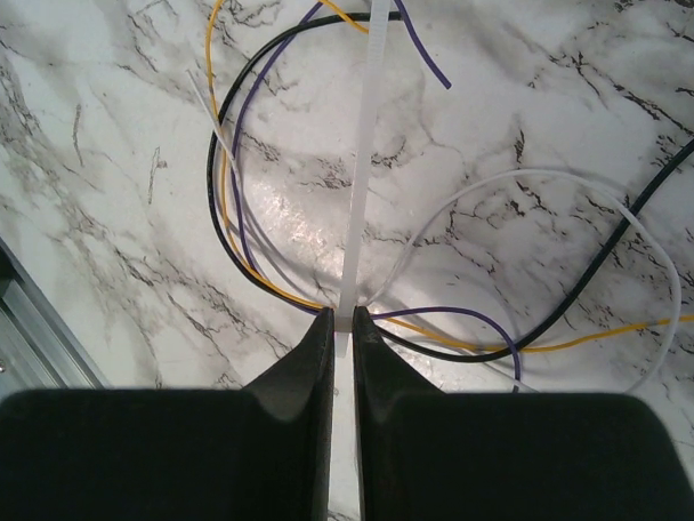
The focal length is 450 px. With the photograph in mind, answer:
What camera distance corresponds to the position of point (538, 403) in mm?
33

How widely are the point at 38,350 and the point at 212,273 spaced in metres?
0.165

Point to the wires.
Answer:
[239, 221]

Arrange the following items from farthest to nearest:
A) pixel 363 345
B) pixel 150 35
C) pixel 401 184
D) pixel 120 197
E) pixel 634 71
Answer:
pixel 120 197, pixel 150 35, pixel 401 184, pixel 634 71, pixel 363 345

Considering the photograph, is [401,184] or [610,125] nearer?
[610,125]

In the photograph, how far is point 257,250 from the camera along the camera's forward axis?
0.666 feet

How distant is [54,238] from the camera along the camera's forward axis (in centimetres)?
25.9

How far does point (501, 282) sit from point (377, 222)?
52 millimetres

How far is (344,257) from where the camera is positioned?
183 mm

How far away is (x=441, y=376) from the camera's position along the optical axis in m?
0.179

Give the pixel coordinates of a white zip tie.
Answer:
[364, 135]

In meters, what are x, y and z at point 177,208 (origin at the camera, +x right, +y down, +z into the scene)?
(-0.082, -0.025, 0.217)

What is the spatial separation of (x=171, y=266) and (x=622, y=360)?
0.656 ft

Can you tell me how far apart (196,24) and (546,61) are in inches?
5.64

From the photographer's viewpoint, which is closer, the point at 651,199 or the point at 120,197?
the point at 651,199

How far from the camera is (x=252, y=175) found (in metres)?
0.197

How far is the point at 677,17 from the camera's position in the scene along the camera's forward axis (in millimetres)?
128

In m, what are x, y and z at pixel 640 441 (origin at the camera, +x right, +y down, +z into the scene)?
(0.021, 0.013, 0.031)

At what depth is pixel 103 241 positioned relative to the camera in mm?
243
